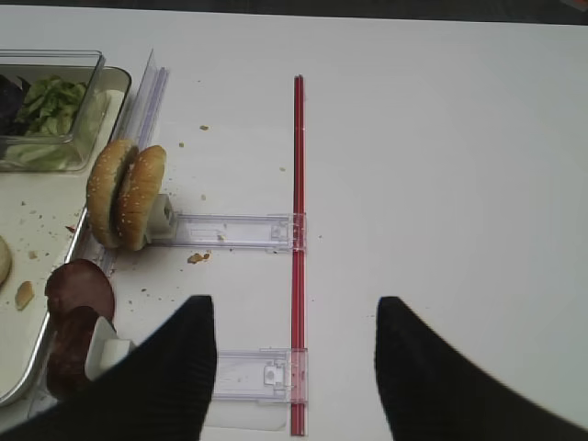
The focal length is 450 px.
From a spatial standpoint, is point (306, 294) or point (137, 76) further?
point (137, 76)

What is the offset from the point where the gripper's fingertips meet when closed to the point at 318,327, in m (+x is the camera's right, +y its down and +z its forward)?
(0.018, 0.063, 0.237)

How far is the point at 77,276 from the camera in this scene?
333mm

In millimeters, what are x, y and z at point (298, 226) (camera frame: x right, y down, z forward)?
(2, 18, 415)

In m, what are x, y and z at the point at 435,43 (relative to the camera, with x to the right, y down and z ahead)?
(0.183, -0.216, 0.597)

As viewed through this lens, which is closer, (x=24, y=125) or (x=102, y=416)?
(x=102, y=416)

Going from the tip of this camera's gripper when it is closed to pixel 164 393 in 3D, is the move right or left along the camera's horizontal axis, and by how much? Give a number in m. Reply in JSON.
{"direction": "left", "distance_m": 0.023}

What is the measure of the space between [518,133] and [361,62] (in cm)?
20.5

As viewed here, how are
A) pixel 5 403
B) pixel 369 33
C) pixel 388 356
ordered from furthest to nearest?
pixel 369 33
pixel 5 403
pixel 388 356

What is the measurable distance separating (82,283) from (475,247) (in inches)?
12.95

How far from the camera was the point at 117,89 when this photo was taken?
1.647 ft

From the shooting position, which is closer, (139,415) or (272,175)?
(139,415)

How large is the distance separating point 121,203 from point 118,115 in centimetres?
16.4

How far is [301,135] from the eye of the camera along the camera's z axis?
1.598 feet

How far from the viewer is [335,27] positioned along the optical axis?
61.6cm

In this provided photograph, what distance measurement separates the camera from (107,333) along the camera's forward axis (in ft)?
0.987

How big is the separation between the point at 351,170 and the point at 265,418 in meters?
0.247

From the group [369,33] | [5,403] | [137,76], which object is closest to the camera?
[5,403]

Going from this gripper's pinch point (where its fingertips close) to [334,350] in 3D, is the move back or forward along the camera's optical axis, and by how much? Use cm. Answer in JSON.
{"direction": "forward", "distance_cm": 22.7}

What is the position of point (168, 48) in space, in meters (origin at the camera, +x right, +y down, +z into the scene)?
(-0.163, -0.202, 0.574)

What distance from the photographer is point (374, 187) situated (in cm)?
44.6

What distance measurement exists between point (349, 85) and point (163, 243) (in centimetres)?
29.2

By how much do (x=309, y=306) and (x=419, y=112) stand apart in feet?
0.895

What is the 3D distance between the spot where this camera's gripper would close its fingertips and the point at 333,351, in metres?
0.242

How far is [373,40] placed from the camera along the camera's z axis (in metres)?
0.598

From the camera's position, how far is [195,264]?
15.25 inches

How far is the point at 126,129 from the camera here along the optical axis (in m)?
0.479
